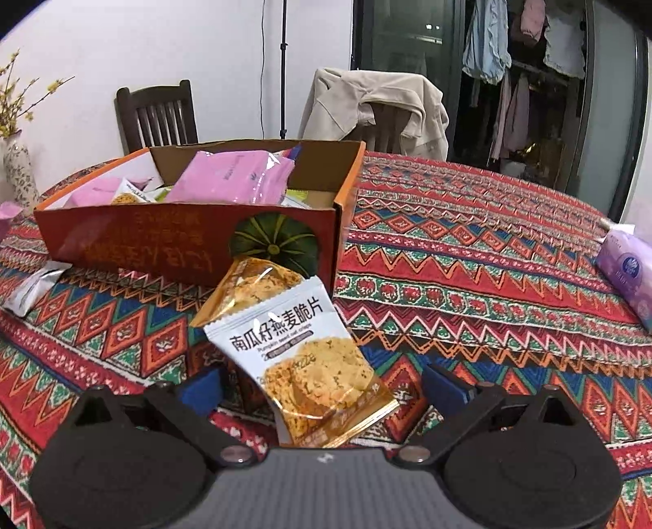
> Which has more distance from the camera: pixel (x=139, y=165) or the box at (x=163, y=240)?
Pixel (x=139, y=165)
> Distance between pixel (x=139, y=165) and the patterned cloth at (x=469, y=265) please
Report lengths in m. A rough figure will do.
0.44 metres
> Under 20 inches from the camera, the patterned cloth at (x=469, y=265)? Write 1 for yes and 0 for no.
1
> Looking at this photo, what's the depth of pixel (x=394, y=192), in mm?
387 millimetres
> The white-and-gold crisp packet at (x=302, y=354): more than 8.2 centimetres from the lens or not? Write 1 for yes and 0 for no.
1
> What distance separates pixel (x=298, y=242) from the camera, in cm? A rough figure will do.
17 centimetres
